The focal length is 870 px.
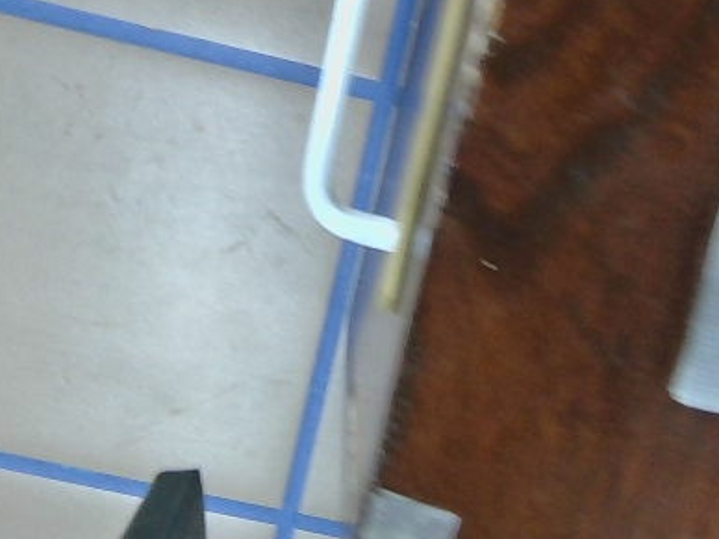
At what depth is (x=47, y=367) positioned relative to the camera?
46.0 cm

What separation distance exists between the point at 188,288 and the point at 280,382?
70 millimetres

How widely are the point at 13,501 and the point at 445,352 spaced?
353mm

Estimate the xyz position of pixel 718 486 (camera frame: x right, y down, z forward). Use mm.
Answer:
(99, 60, 242)

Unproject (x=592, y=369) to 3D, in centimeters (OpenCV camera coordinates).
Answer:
(6.1, 2.6, 22.8)

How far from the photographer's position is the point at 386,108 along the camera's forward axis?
0.41 m

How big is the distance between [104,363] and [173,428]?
51 mm

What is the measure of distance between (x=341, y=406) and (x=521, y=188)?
0.28m

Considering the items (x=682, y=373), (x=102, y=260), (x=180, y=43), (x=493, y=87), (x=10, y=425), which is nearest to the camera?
(x=493, y=87)

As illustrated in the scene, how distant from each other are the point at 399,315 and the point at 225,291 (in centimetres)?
22.6

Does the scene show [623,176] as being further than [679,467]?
No

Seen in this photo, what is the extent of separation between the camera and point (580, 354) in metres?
0.23

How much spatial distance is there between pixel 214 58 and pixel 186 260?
4.04 inches

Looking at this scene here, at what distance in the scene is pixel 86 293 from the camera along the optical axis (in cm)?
44.6

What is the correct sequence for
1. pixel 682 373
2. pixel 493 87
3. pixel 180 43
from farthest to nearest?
pixel 180 43
pixel 682 373
pixel 493 87

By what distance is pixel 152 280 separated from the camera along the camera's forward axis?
44.3 cm

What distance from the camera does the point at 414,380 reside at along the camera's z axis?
0.750ft

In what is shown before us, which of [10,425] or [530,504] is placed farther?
[10,425]

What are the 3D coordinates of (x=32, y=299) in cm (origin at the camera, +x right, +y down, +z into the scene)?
(-16.5, 1.5, 44.6)

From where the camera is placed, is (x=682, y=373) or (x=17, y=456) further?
(x=17, y=456)

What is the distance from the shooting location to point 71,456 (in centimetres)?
47.9

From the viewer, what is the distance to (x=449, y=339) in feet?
0.73

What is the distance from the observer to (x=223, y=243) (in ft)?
1.43
